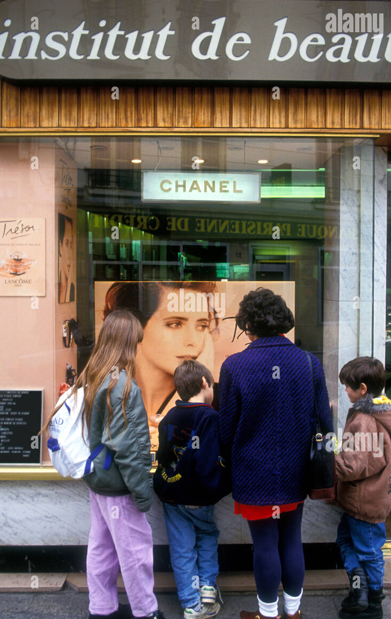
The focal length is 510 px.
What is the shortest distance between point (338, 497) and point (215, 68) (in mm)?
3025

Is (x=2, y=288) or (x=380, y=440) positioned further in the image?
(x=2, y=288)

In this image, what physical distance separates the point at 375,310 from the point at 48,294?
2.50 meters

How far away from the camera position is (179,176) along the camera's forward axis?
4.00 metres

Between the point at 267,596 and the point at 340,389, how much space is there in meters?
1.62

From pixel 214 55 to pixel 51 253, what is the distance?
1.84m

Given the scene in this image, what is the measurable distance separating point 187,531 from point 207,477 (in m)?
0.45

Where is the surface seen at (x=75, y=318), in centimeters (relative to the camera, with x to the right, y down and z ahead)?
(-93, 7, 396)

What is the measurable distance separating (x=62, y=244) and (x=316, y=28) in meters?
2.39

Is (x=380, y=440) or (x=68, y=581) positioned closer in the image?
(x=380, y=440)

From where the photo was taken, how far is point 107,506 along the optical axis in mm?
2975

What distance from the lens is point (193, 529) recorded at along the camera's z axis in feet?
10.5

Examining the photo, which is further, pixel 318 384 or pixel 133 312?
pixel 133 312

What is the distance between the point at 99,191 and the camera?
13.3 feet

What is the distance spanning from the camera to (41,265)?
12.7 ft

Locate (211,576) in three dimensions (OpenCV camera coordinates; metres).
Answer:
(0.10, 1.72, 3.23)

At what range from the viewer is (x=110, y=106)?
374cm

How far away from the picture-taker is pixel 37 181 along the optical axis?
3.91 meters

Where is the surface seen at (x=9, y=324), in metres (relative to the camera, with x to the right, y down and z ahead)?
(-1.39, 0.11, 3.83)

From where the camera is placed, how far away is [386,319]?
13.6 ft

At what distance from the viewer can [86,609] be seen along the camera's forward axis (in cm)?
333
